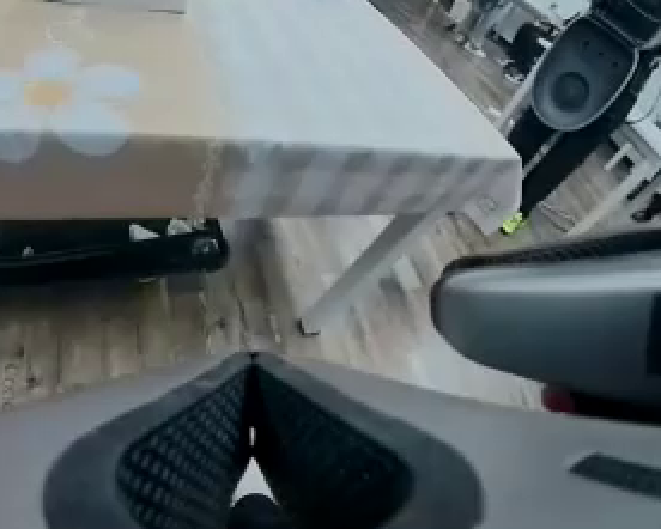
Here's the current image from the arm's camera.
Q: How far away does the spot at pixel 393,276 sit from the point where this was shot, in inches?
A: I'd estimate 54.0 in.
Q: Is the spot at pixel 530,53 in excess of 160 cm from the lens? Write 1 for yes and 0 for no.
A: 1
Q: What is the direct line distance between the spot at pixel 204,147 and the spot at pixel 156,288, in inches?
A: Somewhere around 30.3 in.
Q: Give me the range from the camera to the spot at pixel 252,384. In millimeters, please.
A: About 107 mm.
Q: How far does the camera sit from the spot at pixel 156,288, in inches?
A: Somewhere near 37.4 in.
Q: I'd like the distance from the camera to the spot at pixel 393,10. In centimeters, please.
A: The spot at pixel 393,10 sits about 338.9 cm away.
